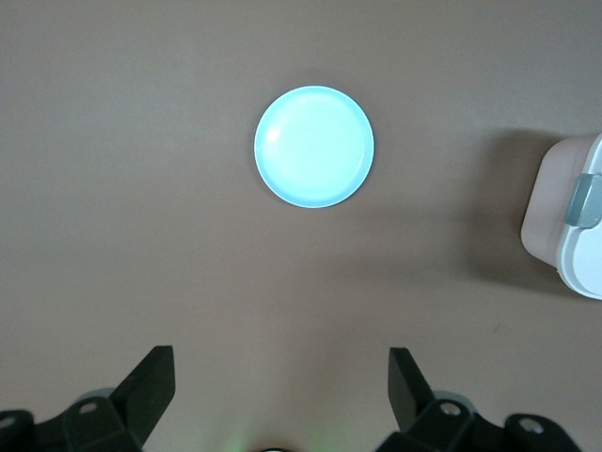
**Question:** Give me the range from the camera to the blue plate @ (x=314, y=146). No need to be exact.
**Answer:** About 579 mm.

**Question:** Please tell me the depth of the surface at (x=17, y=203) as seen from the camera. No need to be exact.
**Answer:** About 604 mm.

**Question:** Give me the depth of the surface at (x=280, y=236). No need to be exact.
**Answer:** About 612 mm.

**Question:** Distance from camera to the surface at (x=182, y=433) minus distance to the surface at (x=79, y=92): what is it? No need to be exact.
**Answer:** About 112 mm.

**Question:** Please report the distance between the lens and the surface at (x=379, y=225). No need to be exact.
**Answer:** About 608 mm.

